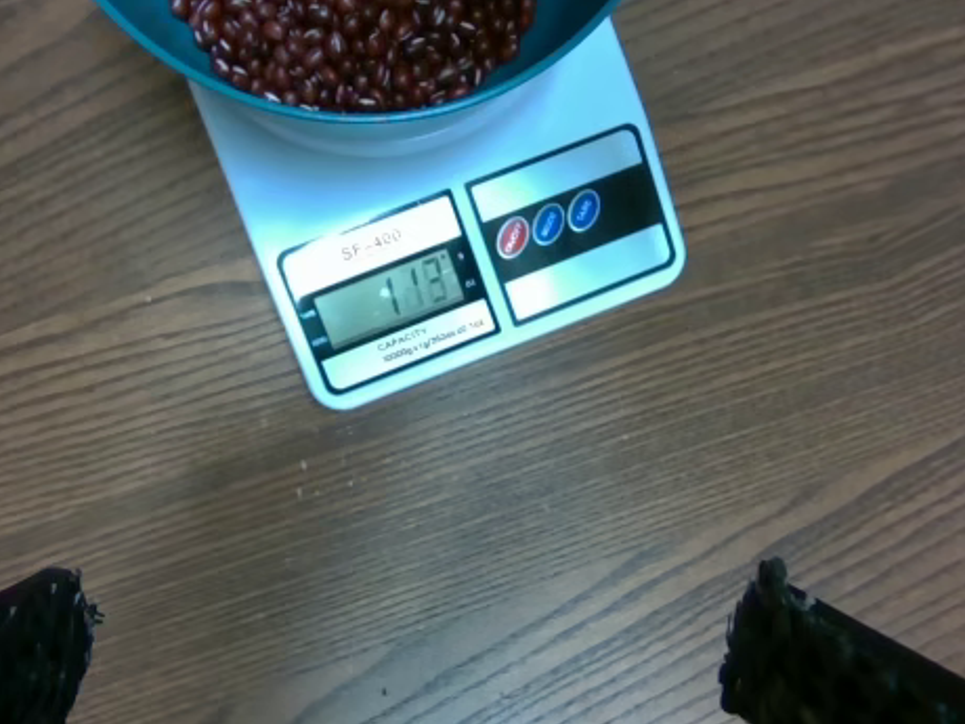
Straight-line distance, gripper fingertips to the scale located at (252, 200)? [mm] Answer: The scale located at (252, 200) is 184 millimeters away.
